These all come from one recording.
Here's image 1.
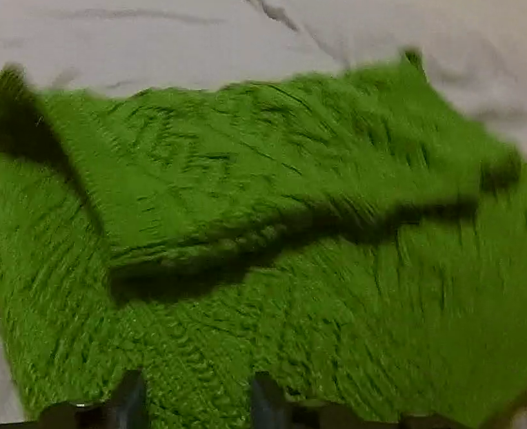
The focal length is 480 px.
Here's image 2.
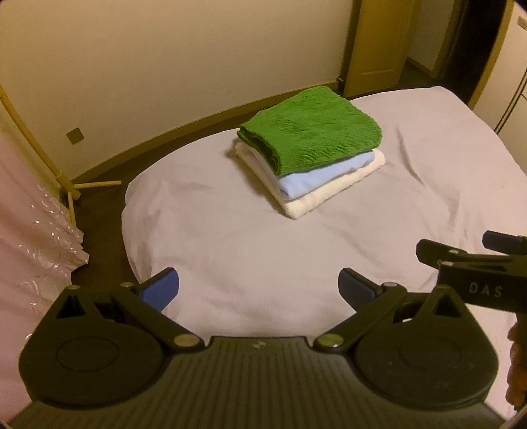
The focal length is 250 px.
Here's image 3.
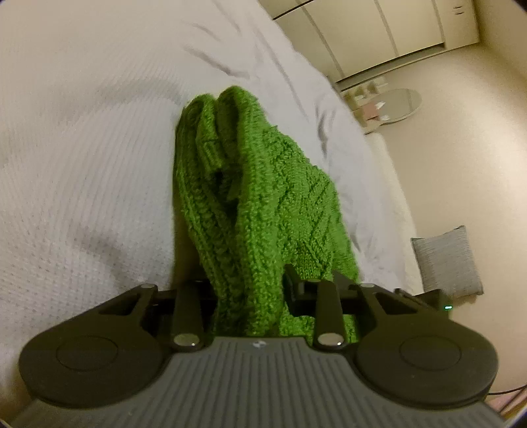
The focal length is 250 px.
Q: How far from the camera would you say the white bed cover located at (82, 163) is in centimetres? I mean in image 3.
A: 8 cm
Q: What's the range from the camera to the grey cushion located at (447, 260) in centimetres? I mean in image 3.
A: 106 cm
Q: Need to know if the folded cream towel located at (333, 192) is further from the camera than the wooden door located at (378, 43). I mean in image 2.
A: No
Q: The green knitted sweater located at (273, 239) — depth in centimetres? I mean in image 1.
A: 21 cm
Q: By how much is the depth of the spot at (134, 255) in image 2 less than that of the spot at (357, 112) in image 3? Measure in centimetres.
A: 135 cm
